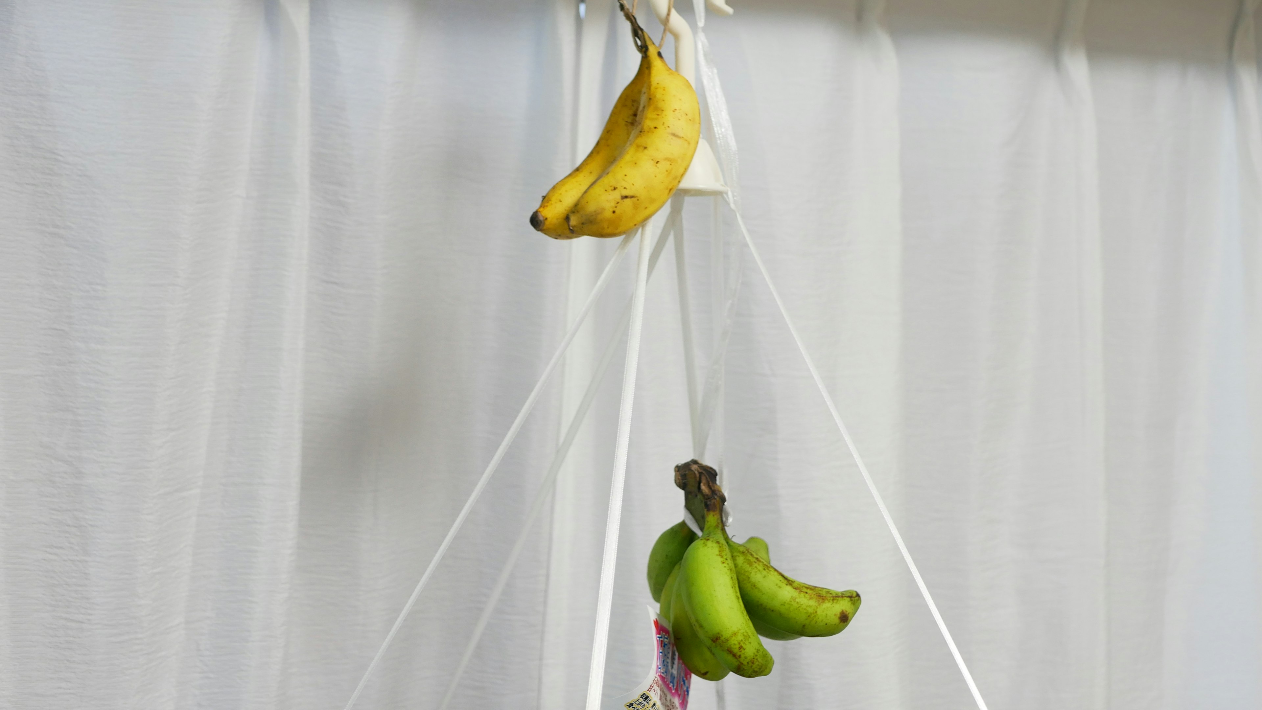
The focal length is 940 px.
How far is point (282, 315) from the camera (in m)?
0.837
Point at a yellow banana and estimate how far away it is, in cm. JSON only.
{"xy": [644, 154], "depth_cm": 58.4}
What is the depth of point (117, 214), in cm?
80.9
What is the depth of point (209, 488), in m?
0.830
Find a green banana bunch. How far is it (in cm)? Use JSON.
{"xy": [732, 590], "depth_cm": 57.1}
